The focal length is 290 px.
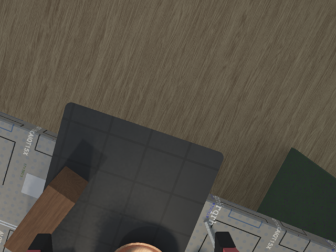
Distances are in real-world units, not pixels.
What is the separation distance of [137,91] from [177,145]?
858 mm

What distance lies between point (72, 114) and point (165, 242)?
23.9 cm

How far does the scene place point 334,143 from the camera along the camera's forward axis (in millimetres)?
1299

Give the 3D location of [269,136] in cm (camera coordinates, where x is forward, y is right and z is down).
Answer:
(129.0, 43.5, 4.7)

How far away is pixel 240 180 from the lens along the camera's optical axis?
4.390 ft

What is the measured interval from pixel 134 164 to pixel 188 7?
0.920 m

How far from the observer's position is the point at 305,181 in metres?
1.116

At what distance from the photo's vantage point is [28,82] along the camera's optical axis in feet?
4.030

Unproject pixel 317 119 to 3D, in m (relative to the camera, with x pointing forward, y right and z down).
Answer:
(1.274, 0.629, -0.026)

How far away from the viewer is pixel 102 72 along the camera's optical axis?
1.221m

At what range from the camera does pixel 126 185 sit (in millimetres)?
427

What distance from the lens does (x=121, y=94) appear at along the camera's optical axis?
1244mm

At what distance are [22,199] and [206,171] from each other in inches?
11.02

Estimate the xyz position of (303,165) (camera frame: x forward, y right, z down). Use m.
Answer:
(1.164, 0.523, 0.154)

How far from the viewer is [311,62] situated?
1.218 m

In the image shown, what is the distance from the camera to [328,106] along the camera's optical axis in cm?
126.0
